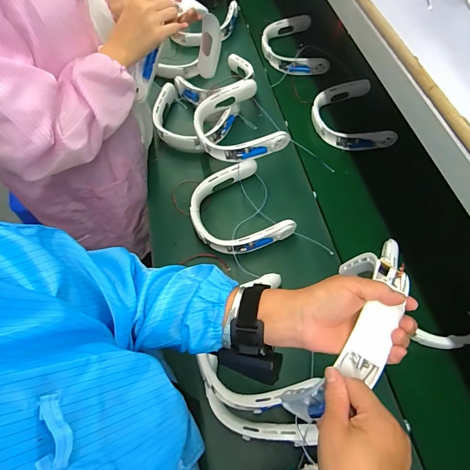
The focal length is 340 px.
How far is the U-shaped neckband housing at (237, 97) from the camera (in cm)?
91.3
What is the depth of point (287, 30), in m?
1.175
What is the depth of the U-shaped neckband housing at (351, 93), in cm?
101.5
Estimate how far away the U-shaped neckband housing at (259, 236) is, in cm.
82.7
